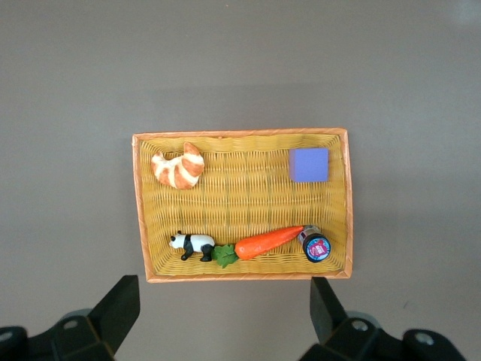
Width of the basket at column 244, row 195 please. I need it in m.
About 0.277 m
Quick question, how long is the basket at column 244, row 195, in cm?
About 39.6 cm
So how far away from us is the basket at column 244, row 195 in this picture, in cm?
About 59.8 cm
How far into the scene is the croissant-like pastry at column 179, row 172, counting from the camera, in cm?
About 54.7 cm
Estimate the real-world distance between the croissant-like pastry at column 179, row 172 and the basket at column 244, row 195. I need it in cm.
About 14.1 cm
